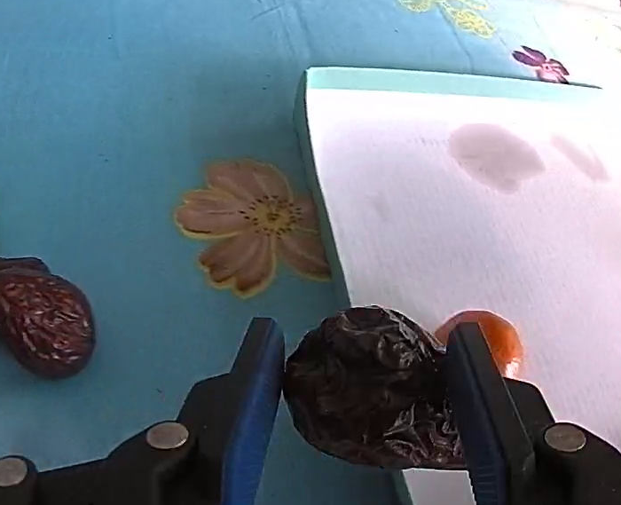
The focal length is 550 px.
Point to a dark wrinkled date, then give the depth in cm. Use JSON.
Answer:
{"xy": [368, 399], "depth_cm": 10.6}

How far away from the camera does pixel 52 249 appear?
208mm

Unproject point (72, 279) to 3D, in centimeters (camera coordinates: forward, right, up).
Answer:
(20.3, -9.5, -1.2)

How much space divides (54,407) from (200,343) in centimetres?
6.1

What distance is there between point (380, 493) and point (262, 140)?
17.1 cm

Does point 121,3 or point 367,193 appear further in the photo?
point 121,3

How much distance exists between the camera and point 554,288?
0.804 feet

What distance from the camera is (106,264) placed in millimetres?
211

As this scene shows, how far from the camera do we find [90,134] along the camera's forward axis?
24.2cm

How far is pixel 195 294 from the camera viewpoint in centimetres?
21.3

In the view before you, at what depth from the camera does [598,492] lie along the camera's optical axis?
0.061 metres

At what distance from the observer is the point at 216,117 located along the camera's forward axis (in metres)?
0.266

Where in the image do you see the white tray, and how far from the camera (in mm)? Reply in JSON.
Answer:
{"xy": [439, 84], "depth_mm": 274}

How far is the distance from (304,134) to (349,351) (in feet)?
0.501

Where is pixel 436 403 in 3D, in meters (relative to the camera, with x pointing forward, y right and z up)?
(0.110, 0.026, -0.032)

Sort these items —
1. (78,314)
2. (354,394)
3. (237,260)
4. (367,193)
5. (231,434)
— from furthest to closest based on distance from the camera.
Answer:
(367,193), (237,260), (78,314), (354,394), (231,434)

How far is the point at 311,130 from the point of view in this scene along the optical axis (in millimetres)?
231

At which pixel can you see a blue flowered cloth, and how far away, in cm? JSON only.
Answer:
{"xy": [66, 98], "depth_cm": 24.9}

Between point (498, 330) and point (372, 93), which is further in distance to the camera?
point (372, 93)

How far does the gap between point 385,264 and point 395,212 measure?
3.0cm
